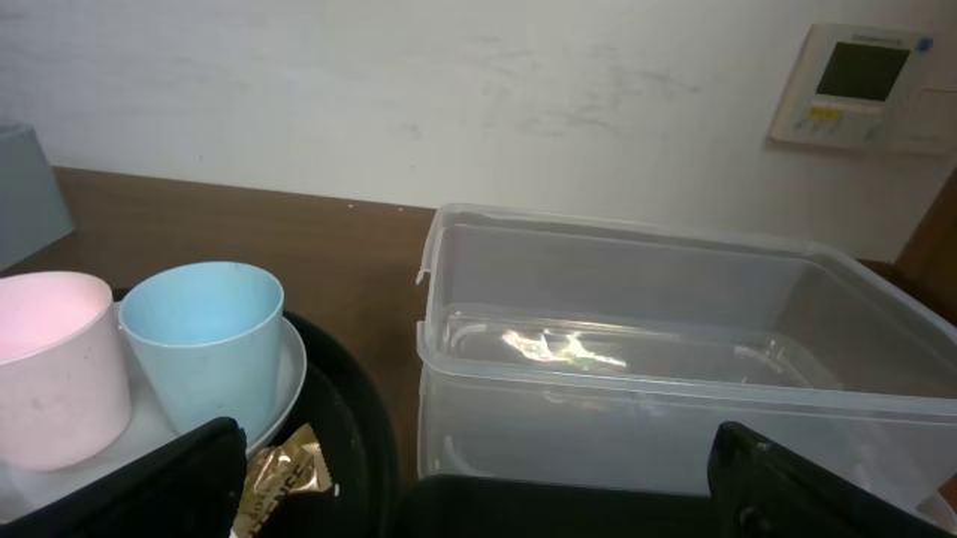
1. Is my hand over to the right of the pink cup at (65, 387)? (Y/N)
Y
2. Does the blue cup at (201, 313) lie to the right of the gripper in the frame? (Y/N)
N
